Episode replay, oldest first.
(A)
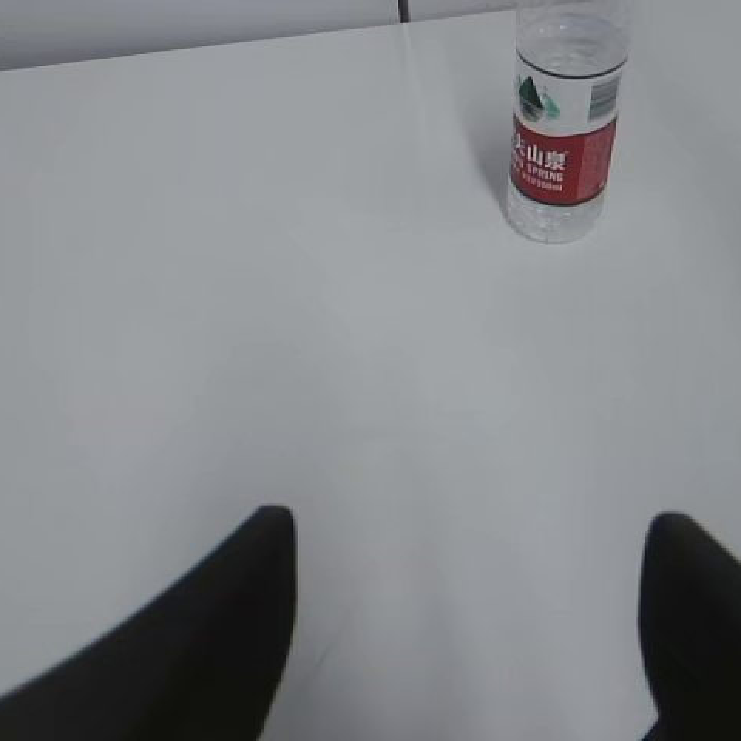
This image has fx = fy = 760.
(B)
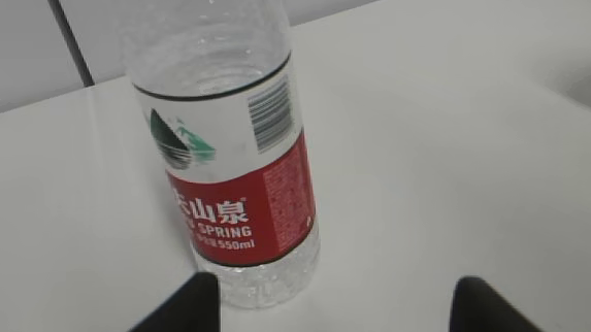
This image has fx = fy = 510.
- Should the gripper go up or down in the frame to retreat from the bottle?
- Down.
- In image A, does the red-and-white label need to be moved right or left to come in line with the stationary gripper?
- Left.
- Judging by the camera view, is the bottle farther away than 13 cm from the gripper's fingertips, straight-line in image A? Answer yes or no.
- Yes.
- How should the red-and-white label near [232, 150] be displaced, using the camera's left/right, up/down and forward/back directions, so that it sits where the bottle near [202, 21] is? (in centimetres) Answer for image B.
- Left: 0.7 cm / up: 4.2 cm / back: 1.4 cm.
